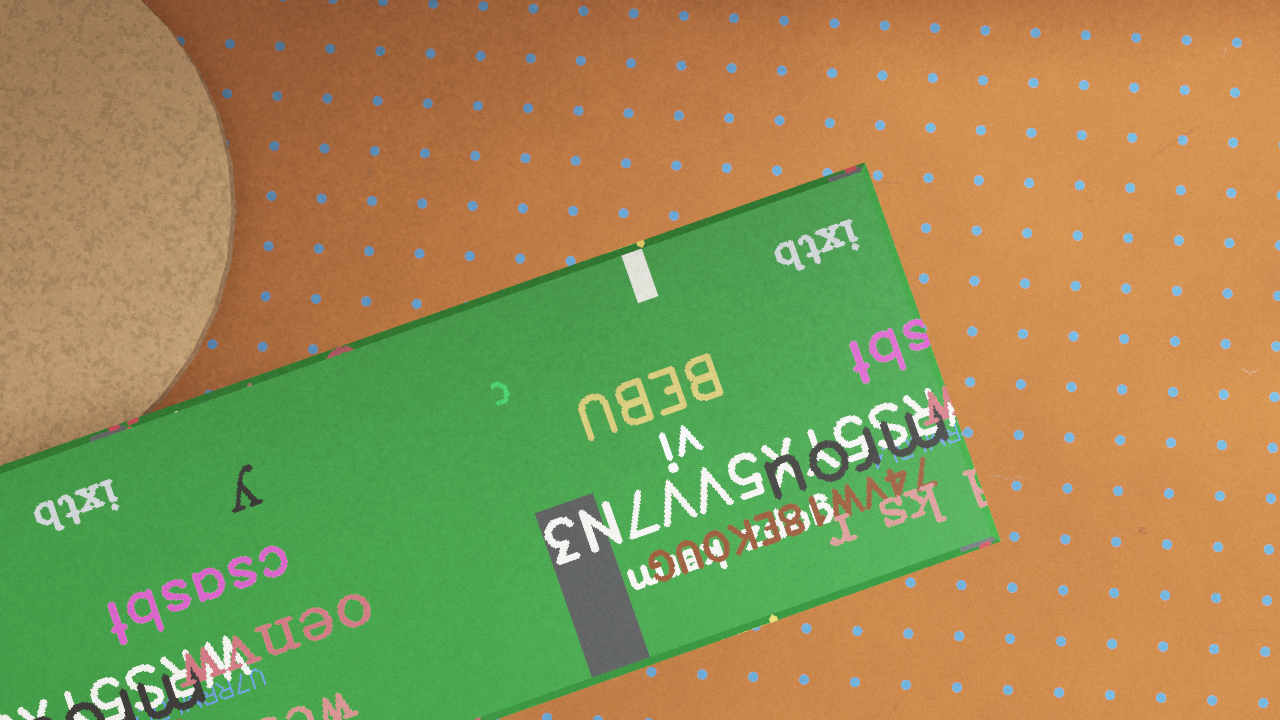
(1) Give me the depth of the spot at pixel <139, 348>.
Options: 18.6 cm | 10.0 cm | 34.4 cm
Solution: 34.4 cm
(2) Compared with the spot at pixel <29, 101>, is the box at <503, 489> farther from the camera?
Options: Yes | No
Solution: No
(3) Find the distance between the spot at pixel <1098, 279> and the camera.
Options: 65.9 cm | 34.8 cm | 18.4 cm | 9.7 cm
Solution: 34.8 cm
(4) Camera-to-spot at pixel <553, 462> range?
Options: 10.3 cm | 18.6 cm
Solution: 18.6 cm
(5) Tell me the distance from the camera to the spot at pixel <1102, 592>.
Options: 34.6 cm | 52.1 cm
Solution: 34.6 cm
(6) Give me the direct distance from the spot at pixel <29, 101> to the box at <503, 489>.
Options: 19.4 cm | 45.8 cm | 29.8 cm
Solution: 19.4 cm
(7) Find the distance between the spot at pixel <132, 414> and the camera.
Options: 34.4 cm | 19.0 cm | 62.3 cm
Solution: 34.4 cm
(8) Could you tell me how far apart the spot at pixel <57, 180> and the spot at pixel <1102, 592> really are?
Options: 19.5 cm | 10.0 cm
Solution: 19.5 cm
